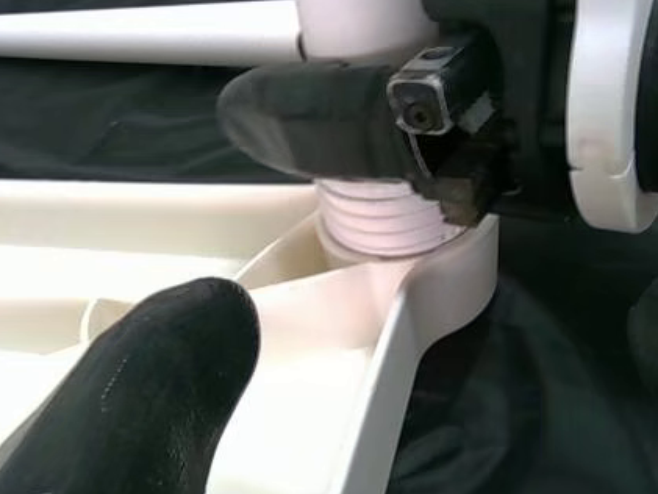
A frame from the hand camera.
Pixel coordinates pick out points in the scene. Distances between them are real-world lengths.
**Question:** What's the distance between pixel (139, 377) and pixel (327, 375)?
**Answer:** The distance of pixel (139, 377) from pixel (327, 375) is about 145 mm.

**Question:** How far does pixel (139, 377) lie from the point of view of this shot?
**Answer:** From the viewpoint of this photo, pixel (139, 377) is 71 mm away.

**Question:** Is pixel (193, 369) located more distant from the camera compared to pixel (538, 430)? Reply YES or NO.
**Answer:** NO.

**Question:** What distance is pixel (199, 419) from the camera at?
**Answer:** Pixel (199, 419) has a depth from the camera of 77 mm.

**Question:** Depth reading at pixel (141, 274)?
**Answer:** The camera sees pixel (141, 274) at a depth of 262 mm.

**Question:** How far does pixel (272, 250) lie from the point of view of this shot?
**Answer:** Relative to the camera, pixel (272, 250) sits at a depth of 223 mm.

**Question:** What is the depth value of pixel (327, 375)?
**Answer:** Pixel (327, 375) is at a depth of 211 mm.

